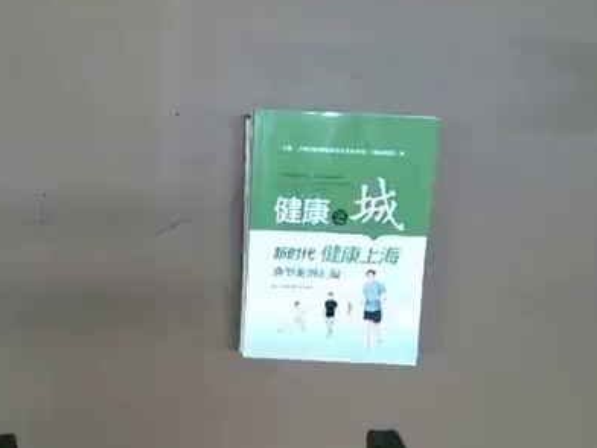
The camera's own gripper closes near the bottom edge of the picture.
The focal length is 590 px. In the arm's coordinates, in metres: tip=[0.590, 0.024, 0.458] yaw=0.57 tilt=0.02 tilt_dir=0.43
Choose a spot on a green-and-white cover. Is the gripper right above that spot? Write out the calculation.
Green-and-white cover: pixel (338, 183)
Spot straight below the gripper: (214, 229)
Offset right in the picture ≈ 0.118 m
Offset up in the picture ≈ 0.047 m
Picture right, in the arm's axes = (cos(yaw), sin(yaw)) = (cos(0.57), sin(0.57)) = (0.842, 0.540)
Picture up, in the arm's axes = (-sin(yaw), cos(yaw)) = (-0.540, 0.842)
Move = offset right × picture right + offset up × picture up = 0.118 × (0.842, 0.540) + 0.047 × (-0.540, 0.842) = (0.074, 0.103) m
New position = tip + move = (0.590, 0.024) + (0.074, 0.103) = (0.664, 0.127) m
Length of the move = √(0.074² + 0.103²) = 0.127 m
Lined up (within 0.02 m)? 0.127 ≥ 0.02, so no
